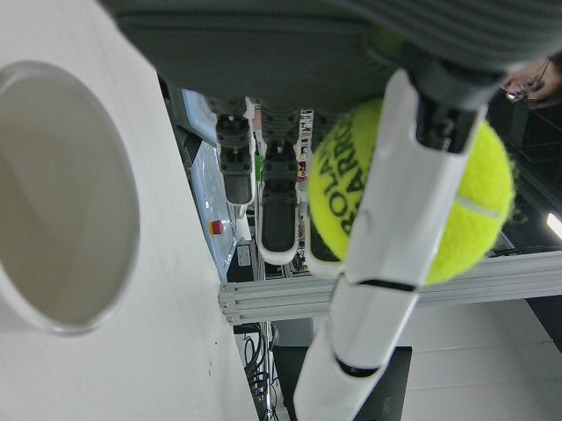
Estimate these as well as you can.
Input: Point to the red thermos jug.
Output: I can't find the red thermos jug in this picture.
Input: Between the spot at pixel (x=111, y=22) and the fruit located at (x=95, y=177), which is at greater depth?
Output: I'd need a view that shows the fruit, and this one doesn't.
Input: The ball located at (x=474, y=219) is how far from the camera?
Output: 91 millimeters.
